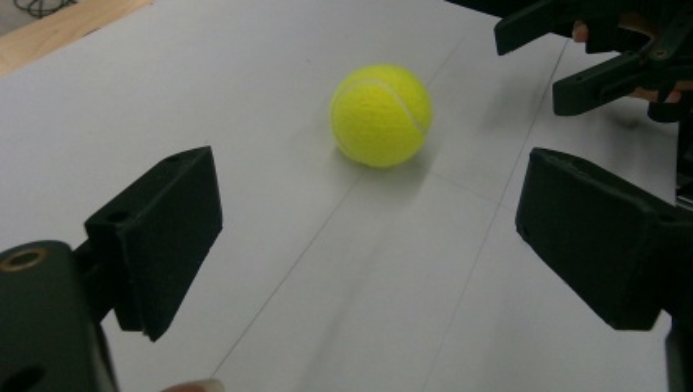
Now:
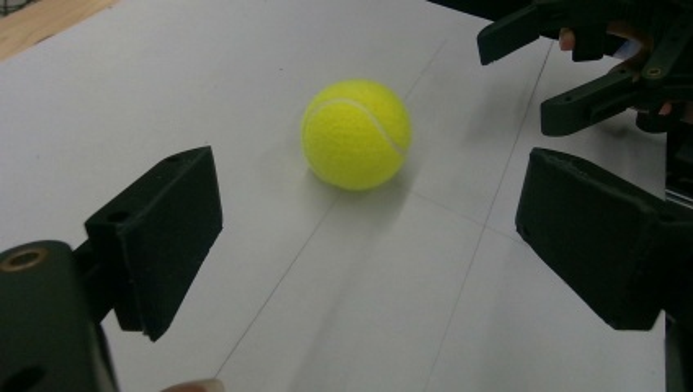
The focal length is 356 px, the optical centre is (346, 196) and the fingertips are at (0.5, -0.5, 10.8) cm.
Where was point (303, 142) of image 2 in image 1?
[331, 121]
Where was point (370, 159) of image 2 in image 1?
[394, 135]
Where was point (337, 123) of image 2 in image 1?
[365, 101]
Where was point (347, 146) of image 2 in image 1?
[373, 122]
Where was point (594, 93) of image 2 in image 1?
[603, 74]
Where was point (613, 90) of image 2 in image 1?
[622, 71]
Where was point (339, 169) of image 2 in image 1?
[365, 144]
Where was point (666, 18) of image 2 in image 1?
[673, 8]
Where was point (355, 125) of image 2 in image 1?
[381, 104]
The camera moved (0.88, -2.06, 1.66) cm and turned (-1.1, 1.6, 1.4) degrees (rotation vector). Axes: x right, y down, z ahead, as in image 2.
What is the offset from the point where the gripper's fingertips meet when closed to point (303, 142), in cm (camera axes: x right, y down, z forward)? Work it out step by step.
Same point in image 1: (331, 121)
Lens distortion: small
Without the rotation = (331, 121) rotated by (1.1, -1.6, -1.4) degrees = (319, 114)
Shift in y = 114 − 142 = -28 px
Pixels from centre = 114 − 196 = -82 px
Depth = (focal length × move down − pixels from centre × move ahead) / shift = (356 × (-2.06) − (-82) × 1.66) / (-28) = (-733.36 − (-136.12)) / (-28) = -597.24 / (-28) = 21.3 cm
Right of the camera = (x − centre x) × depth / focal length = (303 − 346) × 21.3 / 356 = -2.6 cm
Down from the camera = (y − centre y) × depth / focal length = (142 − 196) × 21.3 / 356 = -3.2 cm
From the fingertips = (right, down, depth) − fingertips = (-2.6, -3.2, 21.3) − (0.5, -0.5, 10.8) = (-3.1, -2.7, 10.5) cm
Between the fingers? no
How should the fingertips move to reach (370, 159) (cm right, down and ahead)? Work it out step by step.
Same point in image 1: (394, 135)
Lens distortion: small
Without the rotation = (394, 135) rotated by (1.1, -1.6, -1.4) degrees = (382, 127)
Shift in y = 127 − 159 = -32 px
Pixels from centre = 127 − 196 = -69 px
Depth = (focal length × move down − pixels from centre × move ahead) / shift = (356 × (-2.06) − (-69) × 1.66) / (-32) = (-733.36 − (-114.54)) / (-32) = -618.82 / (-32) = 19.3 cm
Right of the camera = (x − centre x) × depth / focal length = (370 − 346) × 19.3 / 356 = 1.3 cm
Down from the camera = (y − centre y) × depth / focal length = (159 − 196) × 19.3 / 356 = -2.0 cm
From the fingertips = (right, down, depth) − fingertips = (1.3, -2.0, 19.3) − (0.5, -0.5, 10.8) = (0.8, -1.5, 8.5) cm
Between the fingers? no
